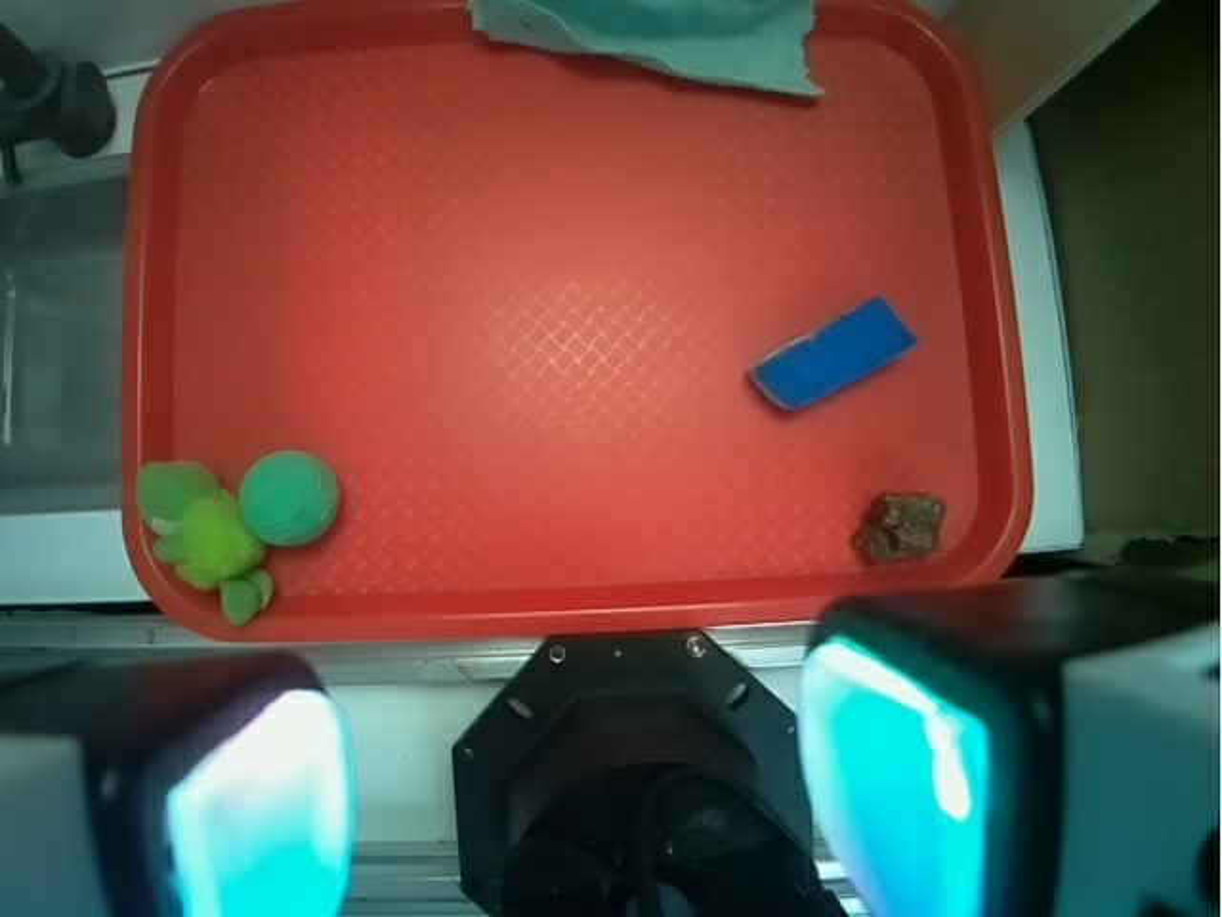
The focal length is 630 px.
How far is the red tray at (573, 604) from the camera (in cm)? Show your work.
Physical size: about 41.4 cm
Edge pixels: (125, 321), (1014, 321)
Size in the image = 1014 - 125 = 889 px
Distance from the camera = focal length * physical size / size in the image = 630 * 41.4 / 889 = 29.3 cm
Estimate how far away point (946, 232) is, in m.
0.298
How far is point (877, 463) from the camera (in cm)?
29.0
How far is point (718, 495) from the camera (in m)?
0.288
